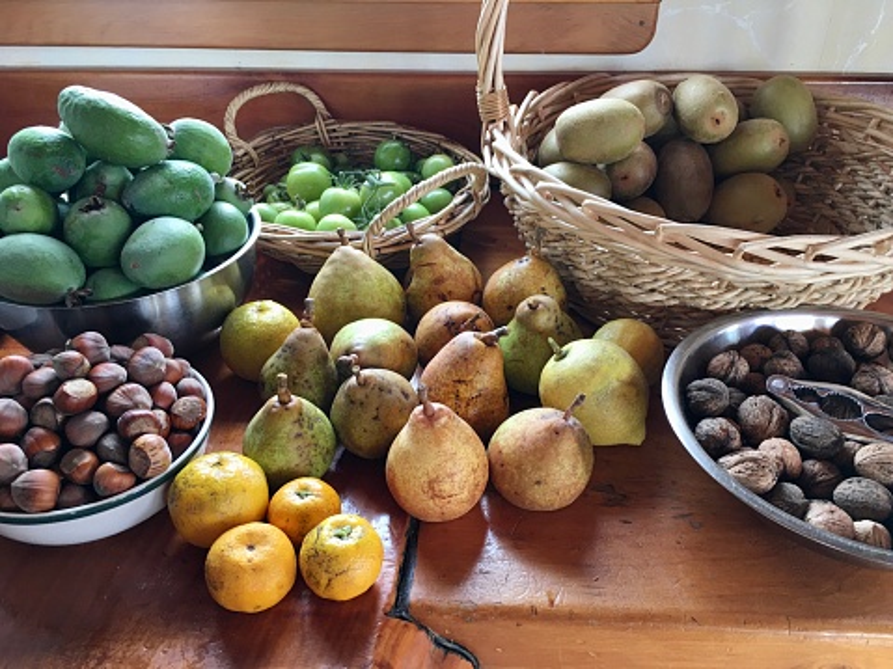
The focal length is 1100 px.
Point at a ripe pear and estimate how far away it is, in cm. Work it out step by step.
Pixel: (437, 464)
Edge pixels: (422, 386), (440, 520)
Span in the image = √((440 − 422)² + (520 − 386)²) = 135 px
Physical span ≈ 9.2 cm
Distance = focal length × physical span / span in the image = 1100 × 9.2 / 135 = 75.0 cm
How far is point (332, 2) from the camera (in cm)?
114.5
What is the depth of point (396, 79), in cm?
119.0
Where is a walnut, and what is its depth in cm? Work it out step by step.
Pixel: (752, 468)
Edge pixels: (722, 457), (776, 479)
Span in the image = √((776 − 722)² + (479 − 457)²) = 58 px
Physical span ≈ 3.9 cm
Distance = focal length × physical span / span in the image = 1100 × 3.9 / 58 = 74.0 cm
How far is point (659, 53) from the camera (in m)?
1.162
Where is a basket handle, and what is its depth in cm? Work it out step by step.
Pixel: (418, 194)
Edge pixels: (364, 235), (481, 164)
Span in the image = √((481 − 364)² + (235 − 164)²) = 137 px
Physical span ≈ 11.9 cm
Distance = focal length × physical span / span in the image = 1100 × 11.9 / 137 = 95.5 cm
